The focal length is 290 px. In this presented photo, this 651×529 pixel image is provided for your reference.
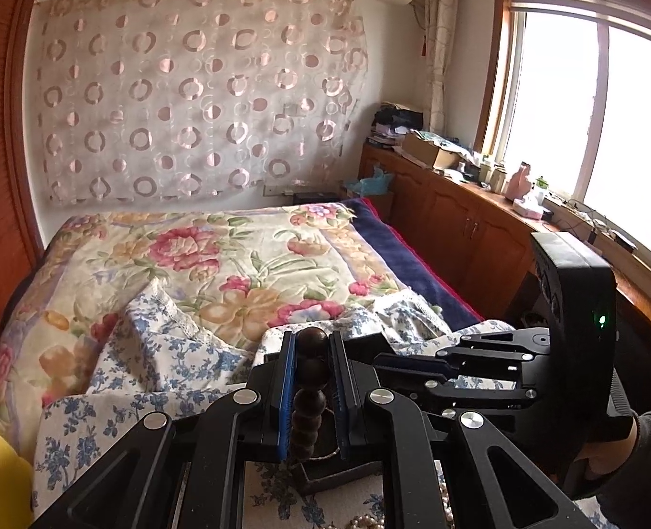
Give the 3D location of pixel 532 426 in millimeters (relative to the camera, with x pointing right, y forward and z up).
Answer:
(102, 101, -78)

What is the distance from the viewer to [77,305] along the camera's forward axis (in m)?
0.597

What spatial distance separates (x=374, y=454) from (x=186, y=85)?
1.944 meters

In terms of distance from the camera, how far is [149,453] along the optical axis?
49 millimetres

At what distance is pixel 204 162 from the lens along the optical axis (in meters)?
1.726

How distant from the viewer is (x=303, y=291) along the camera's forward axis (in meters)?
0.875

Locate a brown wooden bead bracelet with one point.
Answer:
(310, 391)

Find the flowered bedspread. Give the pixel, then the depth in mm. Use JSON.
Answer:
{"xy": [218, 267], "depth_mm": 913}

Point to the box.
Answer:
[337, 471]

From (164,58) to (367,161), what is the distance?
1614 millimetres

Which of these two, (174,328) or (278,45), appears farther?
(278,45)

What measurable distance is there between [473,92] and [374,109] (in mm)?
773

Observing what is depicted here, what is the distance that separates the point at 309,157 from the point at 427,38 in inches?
51.52

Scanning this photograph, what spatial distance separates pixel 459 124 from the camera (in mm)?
1748

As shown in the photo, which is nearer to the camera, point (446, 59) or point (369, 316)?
point (369, 316)

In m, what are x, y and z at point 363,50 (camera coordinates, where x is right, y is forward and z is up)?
(0.288, 1.689, 1.532)

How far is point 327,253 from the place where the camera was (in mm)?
1087

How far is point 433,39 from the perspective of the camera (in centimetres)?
152.6

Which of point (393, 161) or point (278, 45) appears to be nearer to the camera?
point (278, 45)

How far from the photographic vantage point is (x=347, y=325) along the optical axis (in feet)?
2.265
